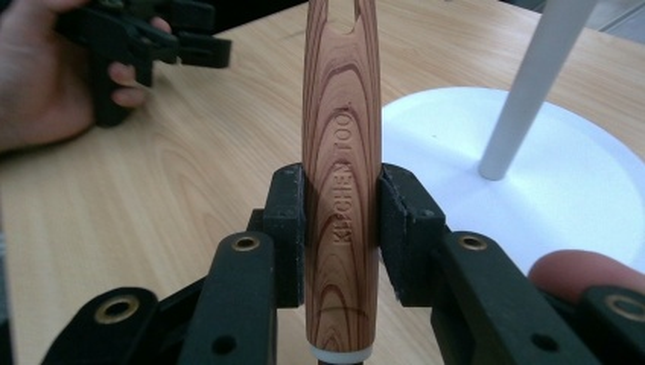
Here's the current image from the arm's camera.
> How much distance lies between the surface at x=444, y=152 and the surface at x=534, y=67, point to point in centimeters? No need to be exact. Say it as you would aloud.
Nine centimetres
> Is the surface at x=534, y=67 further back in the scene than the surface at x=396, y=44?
No
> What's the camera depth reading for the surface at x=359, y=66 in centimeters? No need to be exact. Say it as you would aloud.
Nine centimetres
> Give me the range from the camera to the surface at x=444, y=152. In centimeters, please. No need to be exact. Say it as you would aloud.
Twenty-five centimetres
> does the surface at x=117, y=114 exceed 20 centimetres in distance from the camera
Yes
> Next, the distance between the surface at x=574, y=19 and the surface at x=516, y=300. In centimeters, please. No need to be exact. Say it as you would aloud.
Sixteen centimetres
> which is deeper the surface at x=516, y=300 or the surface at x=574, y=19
The surface at x=574, y=19
